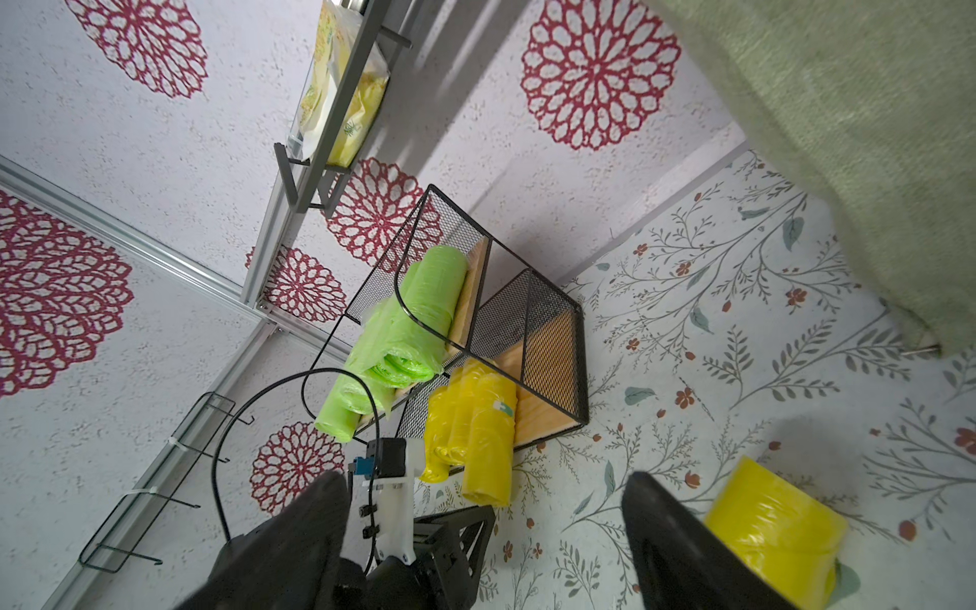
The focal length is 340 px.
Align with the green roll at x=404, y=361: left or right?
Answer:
Left, no doubt.
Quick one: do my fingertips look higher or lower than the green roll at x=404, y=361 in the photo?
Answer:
The fingertips are lower in the photo.
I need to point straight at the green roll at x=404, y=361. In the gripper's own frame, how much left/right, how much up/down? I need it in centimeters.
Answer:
The in-plane displacement from the gripper axis to the green roll at x=404, y=361 amounts to 7.9 cm to the left and 10.9 cm down.
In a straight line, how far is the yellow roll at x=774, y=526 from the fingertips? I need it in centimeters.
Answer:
17.8 cm in a straight line.
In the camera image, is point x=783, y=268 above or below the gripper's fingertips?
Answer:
Point x=783, y=268 appears above the gripper's fingertips in the camera image.
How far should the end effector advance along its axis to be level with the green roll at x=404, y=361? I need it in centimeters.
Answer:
20.6 cm in the pointing direction.
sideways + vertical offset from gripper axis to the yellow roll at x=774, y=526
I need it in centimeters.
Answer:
The gripper should go 14.8 cm to the right and 8.8 cm down.
